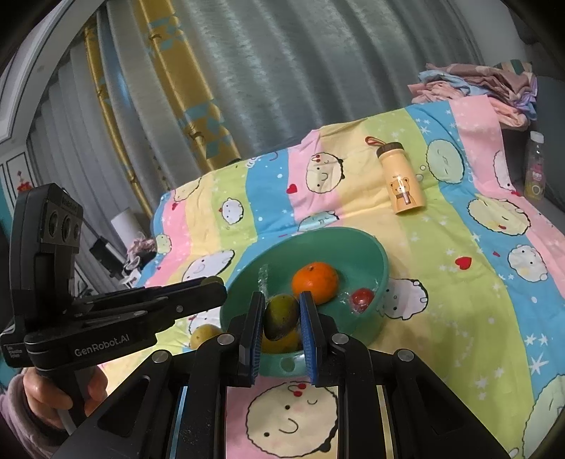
1. What's the distance from my viewpoint to point 438,337?
(a) 17.0 cm (b) 27.3 cm
(a)
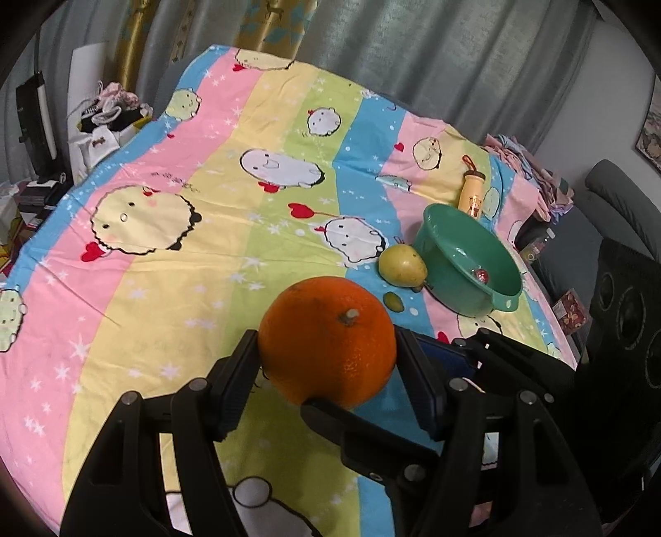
2. What's the distance from my viewpoint to point 281,177?
(a) 42.5 cm (b) 87.0 cm
(a)
